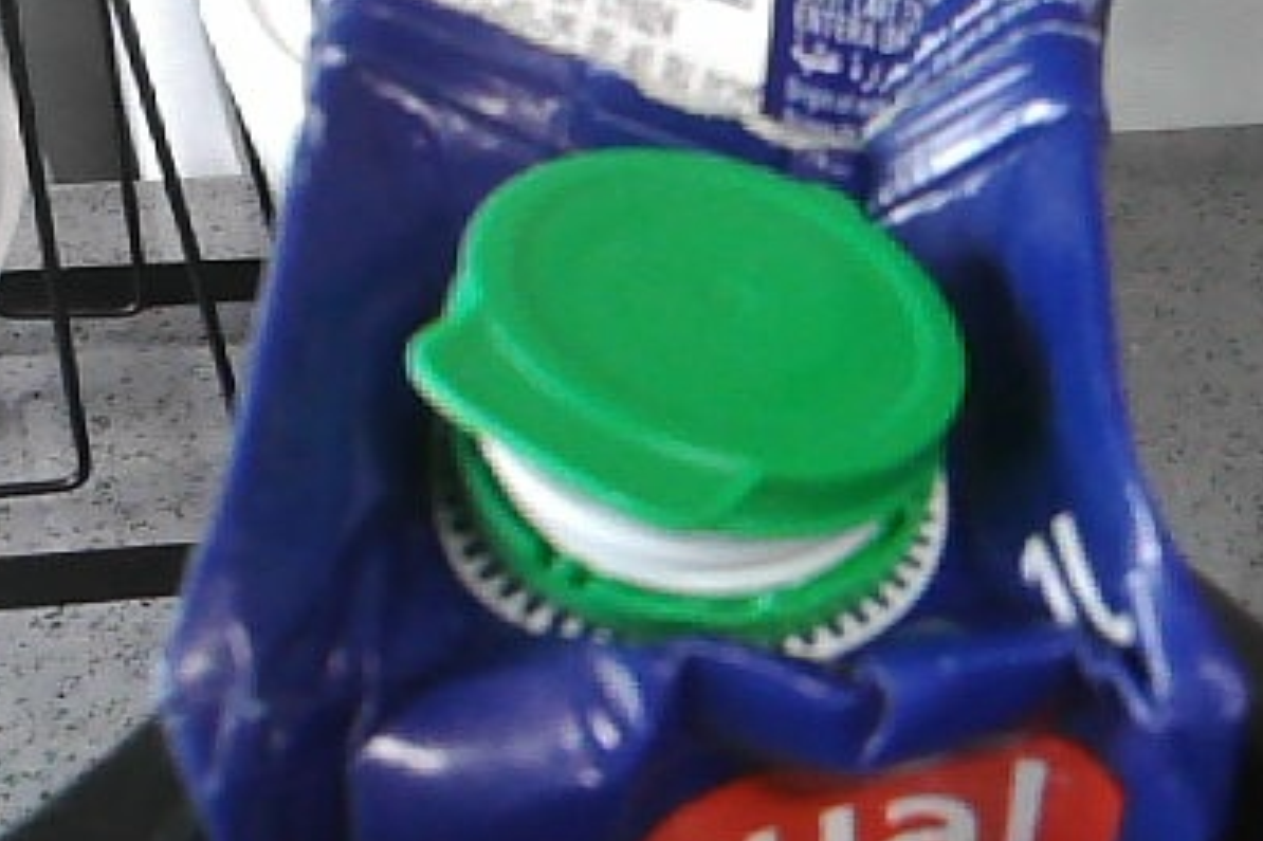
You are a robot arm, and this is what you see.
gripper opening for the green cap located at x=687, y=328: 3 cm
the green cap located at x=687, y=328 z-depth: 8 cm
